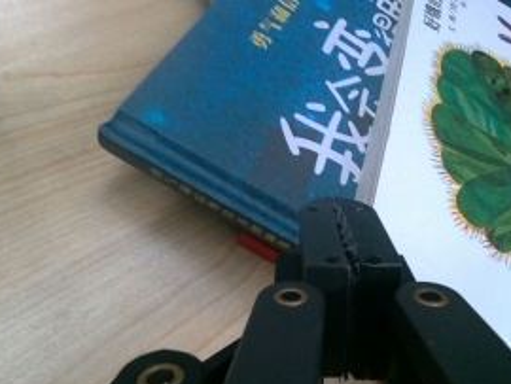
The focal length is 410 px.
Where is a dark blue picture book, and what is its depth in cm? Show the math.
Location: (241, 123)
Edge pixels: (184, 36), (368, 141)
Apparent size = √((368 - 184)² + (141 - 36)²) = 212 px
Real size ≈ 7.4 cm
Distance from the camera = focal length · real size / apparent size = 410 · 7.4 / 212 = 14.3 cm
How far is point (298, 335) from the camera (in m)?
0.064
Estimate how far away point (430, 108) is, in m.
0.143
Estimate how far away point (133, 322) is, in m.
0.126
